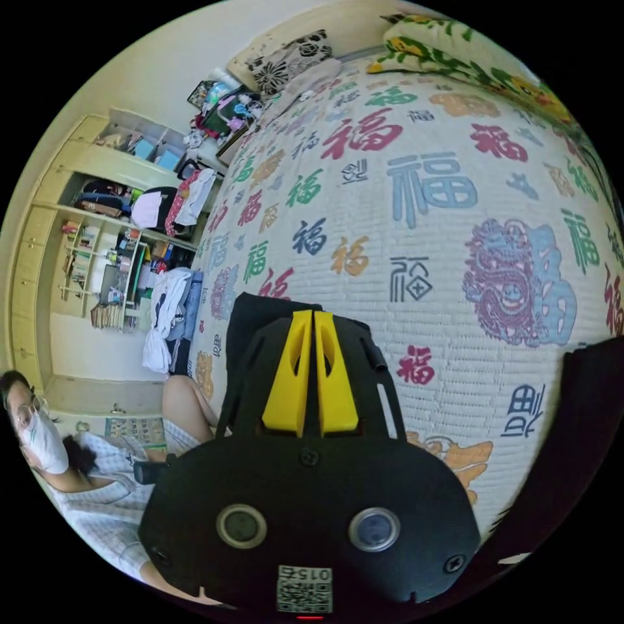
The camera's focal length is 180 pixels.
1. which is deeper the spot at (415, 225) or the spot at (167, 299)
The spot at (167, 299)
2. Next: depth of the spot at (179, 181) minus depth of the spot at (450, 338).
~87.8 centimeters
3. Find which of the spot at (172, 185) and the spot at (214, 373) lies farther from the camera.
The spot at (172, 185)
4. I need the actual distance from the spot at (167, 299) to the spot at (450, 338), not the on-screen one.
~68.7 centimeters
5. How far into the scene is the spot at (182, 398), counting from the camera?
~46.6 centimeters
